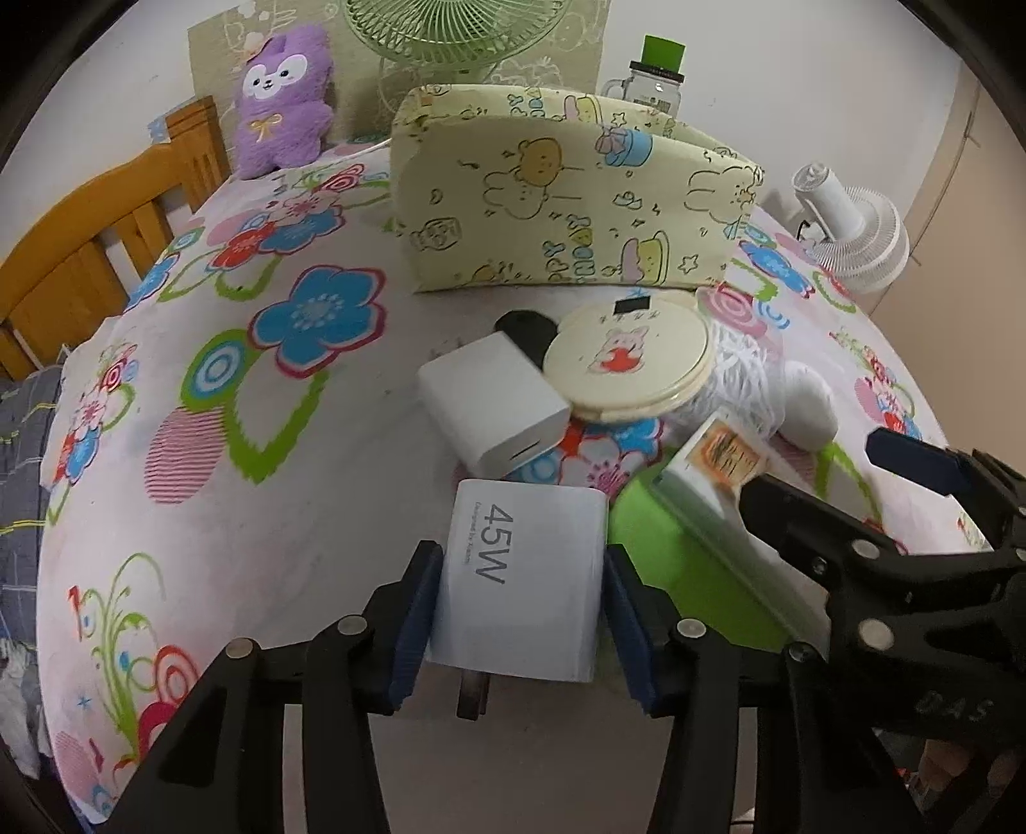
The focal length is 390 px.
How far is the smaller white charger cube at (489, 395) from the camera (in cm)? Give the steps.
Actual span ≈ 5.1 cm
Edges: (458, 348), (532, 458)
Apparent span = sqrt((532 - 458)^2 + (458 - 348)^2) = 133 px
Distance from the camera = focal length * actual span / apparent span = 390 * 5.1 / 133 = 15.0 cm
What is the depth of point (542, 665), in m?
0.089
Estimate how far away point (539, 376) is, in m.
0.145
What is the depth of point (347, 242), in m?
0.231
